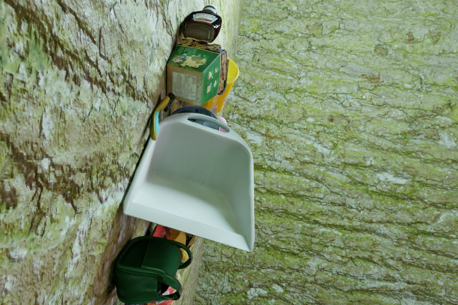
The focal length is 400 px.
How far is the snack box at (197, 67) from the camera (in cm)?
83.5
